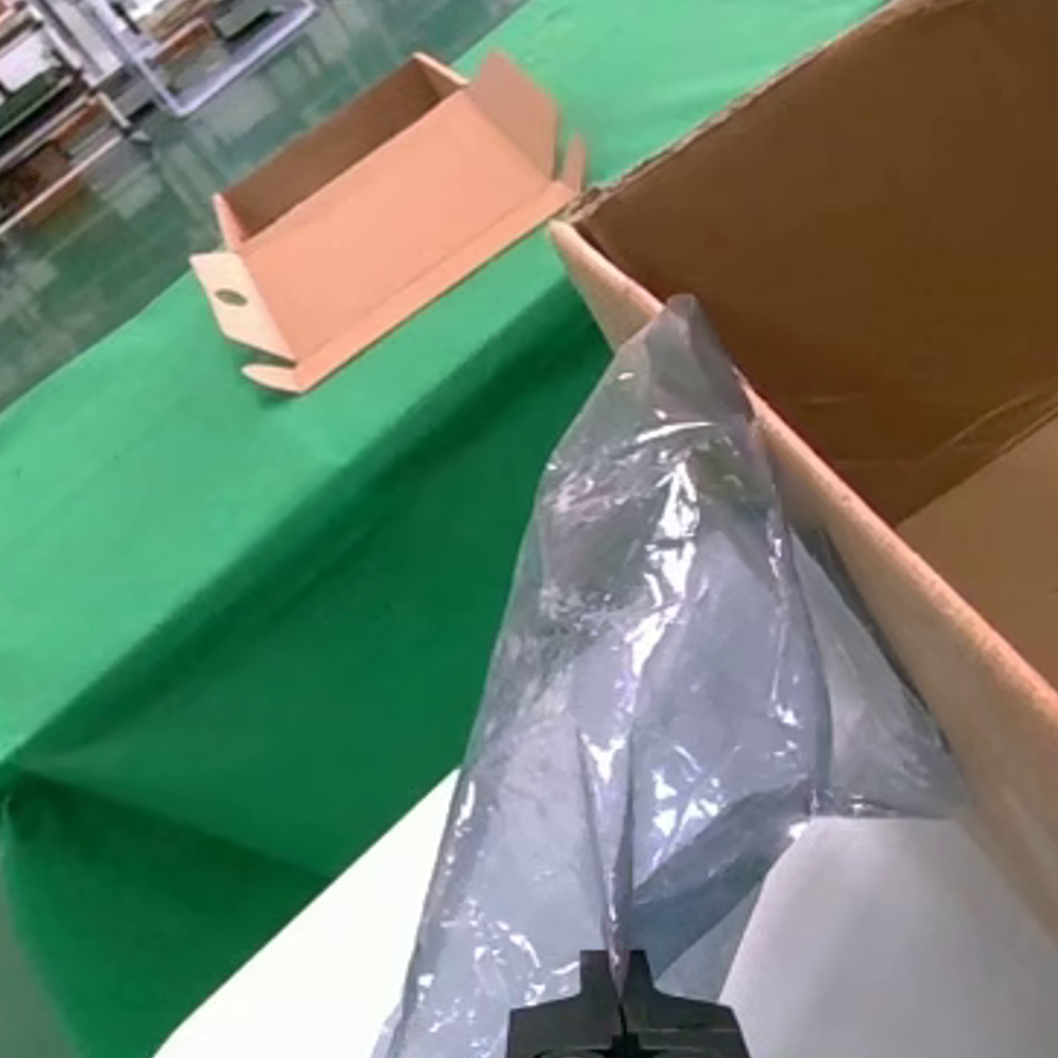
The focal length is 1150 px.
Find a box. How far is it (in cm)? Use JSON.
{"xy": [426, 176], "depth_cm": 90.3}
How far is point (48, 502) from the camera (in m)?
0.907
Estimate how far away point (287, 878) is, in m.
0.758
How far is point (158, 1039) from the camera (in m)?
0.761
